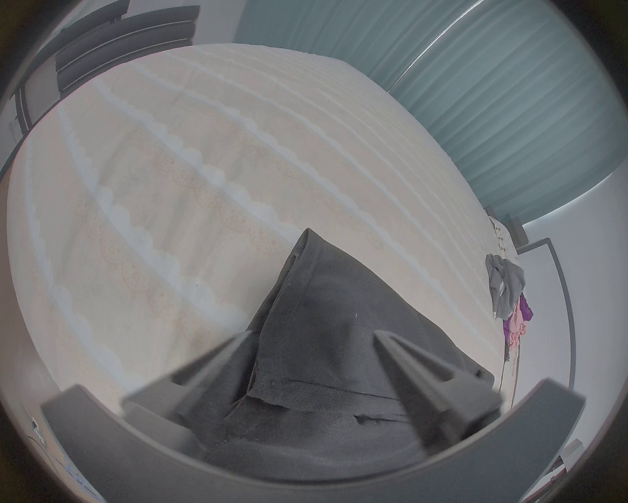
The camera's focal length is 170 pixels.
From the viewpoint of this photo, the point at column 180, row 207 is 4.1 inches away.
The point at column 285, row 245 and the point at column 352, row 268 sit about 2.3 inches from each other.
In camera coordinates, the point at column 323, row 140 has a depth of 8.0 inches.
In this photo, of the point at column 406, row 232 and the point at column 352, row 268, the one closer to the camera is the point at column 352, row 268.
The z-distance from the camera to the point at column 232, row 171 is 5.2 inches.
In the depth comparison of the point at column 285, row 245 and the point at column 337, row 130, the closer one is the point at column 285, row 245.
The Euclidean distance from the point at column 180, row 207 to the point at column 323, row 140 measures 7.5 inches.
